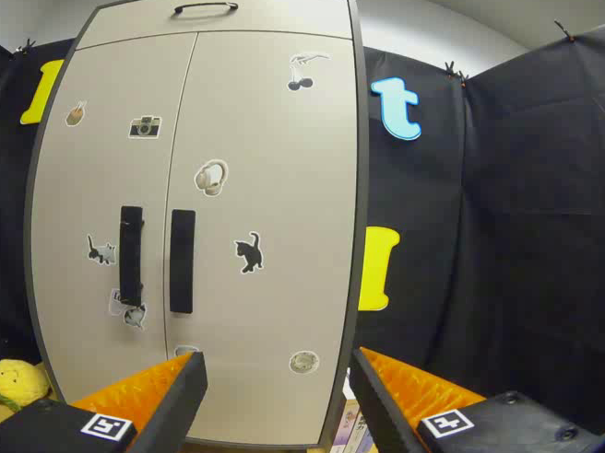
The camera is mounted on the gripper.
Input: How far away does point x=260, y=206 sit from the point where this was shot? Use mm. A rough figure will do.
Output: roughly 367 mm
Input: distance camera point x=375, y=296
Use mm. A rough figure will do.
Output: roughly 854 mm
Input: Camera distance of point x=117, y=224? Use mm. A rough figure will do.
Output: roughly 352 mm
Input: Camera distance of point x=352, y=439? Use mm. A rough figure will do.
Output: roughly 413 mm
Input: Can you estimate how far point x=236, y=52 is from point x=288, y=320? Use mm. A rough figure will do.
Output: roughly 439 mm
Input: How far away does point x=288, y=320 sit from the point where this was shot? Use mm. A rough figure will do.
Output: roughly 377 mm
